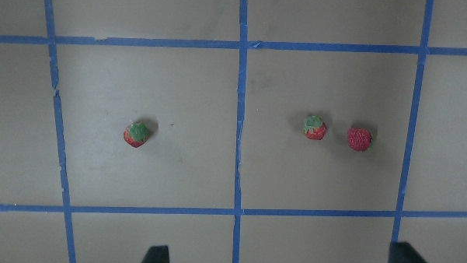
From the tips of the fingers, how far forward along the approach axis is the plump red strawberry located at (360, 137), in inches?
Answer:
12.6 inches along the approach axis.
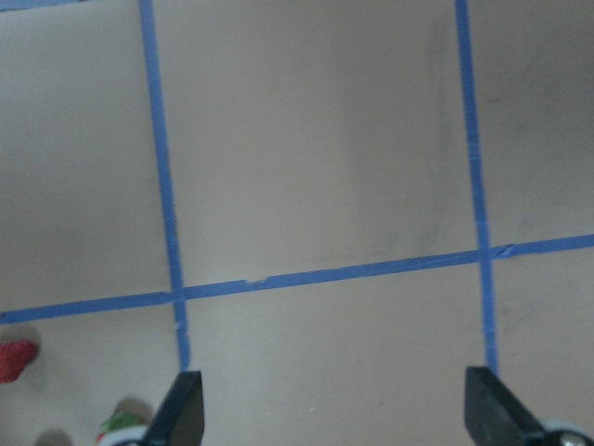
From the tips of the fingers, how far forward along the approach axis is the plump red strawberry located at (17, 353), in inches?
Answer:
6.0 inches along the approach axis.
